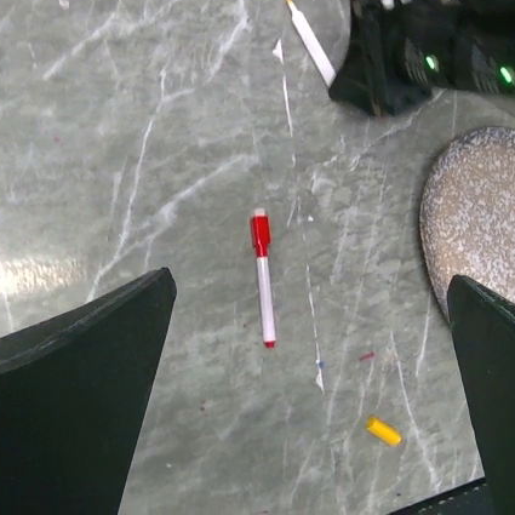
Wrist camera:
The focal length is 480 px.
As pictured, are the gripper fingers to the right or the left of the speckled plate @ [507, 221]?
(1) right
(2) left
2
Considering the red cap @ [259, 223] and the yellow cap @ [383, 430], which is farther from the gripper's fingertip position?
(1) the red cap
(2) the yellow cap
2
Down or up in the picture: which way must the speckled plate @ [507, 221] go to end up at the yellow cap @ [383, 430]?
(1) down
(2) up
1
